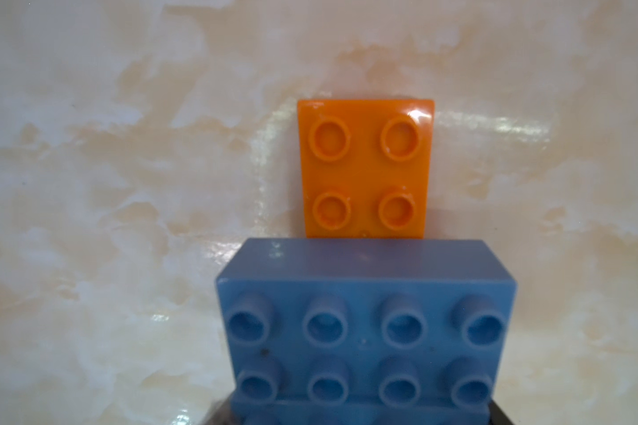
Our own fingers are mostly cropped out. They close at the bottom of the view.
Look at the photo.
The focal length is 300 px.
**Lining up with the orange brick — what's the left/right and up/down move for the gripper? (Unit: cm) Digits only. Use signs: + is right and down.**
0.2, -6.4

**how far do I still have to push forward to be even with the orange brick
(Unit: cm) Digits only.**
0.8

